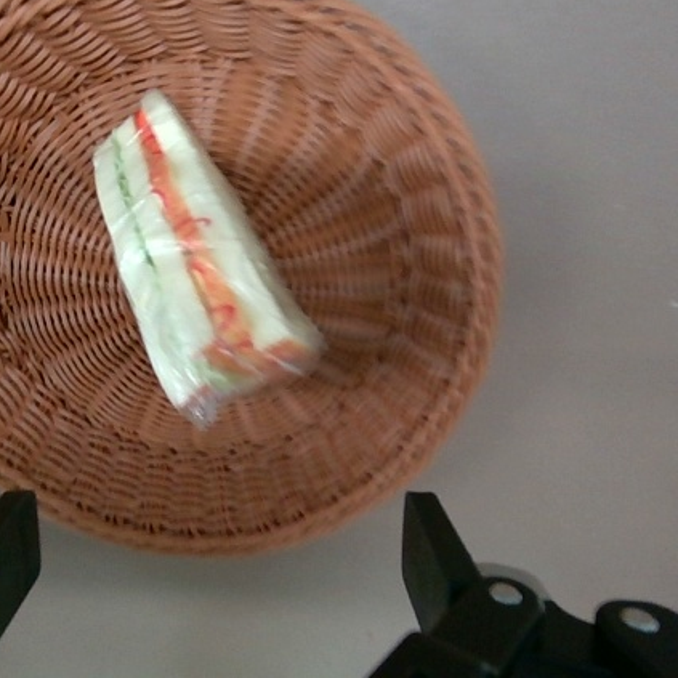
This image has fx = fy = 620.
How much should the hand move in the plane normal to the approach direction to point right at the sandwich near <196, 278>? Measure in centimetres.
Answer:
Move the gripper 1.5 centimetres left and 4.9 centimetres up.
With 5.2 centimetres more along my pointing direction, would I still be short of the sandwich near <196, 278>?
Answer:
Yes.
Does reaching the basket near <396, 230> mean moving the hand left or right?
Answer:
Right, no doubt.
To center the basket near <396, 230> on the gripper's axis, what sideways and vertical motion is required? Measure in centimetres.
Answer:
The alignment correction needed for the basket near <396, 230> in gripper coordinates is 7.6 centimetres right and 6.2 centimetres up.
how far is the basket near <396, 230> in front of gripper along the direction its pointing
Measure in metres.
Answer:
0.165 metres from the fingertips.
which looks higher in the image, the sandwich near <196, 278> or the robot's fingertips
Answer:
In the image, the sandwich near <196, 278> appears higher than the robot's fingertips.
